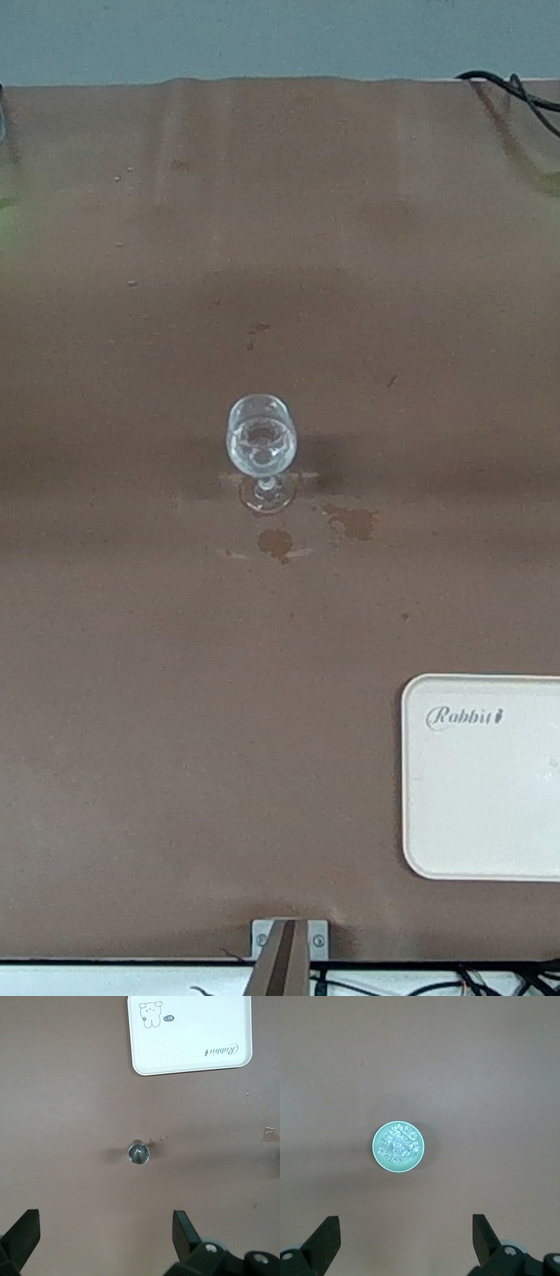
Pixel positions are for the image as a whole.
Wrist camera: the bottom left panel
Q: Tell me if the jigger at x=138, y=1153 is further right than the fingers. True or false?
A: true
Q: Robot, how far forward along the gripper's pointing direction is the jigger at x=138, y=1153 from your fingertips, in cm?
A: 34.4 cm
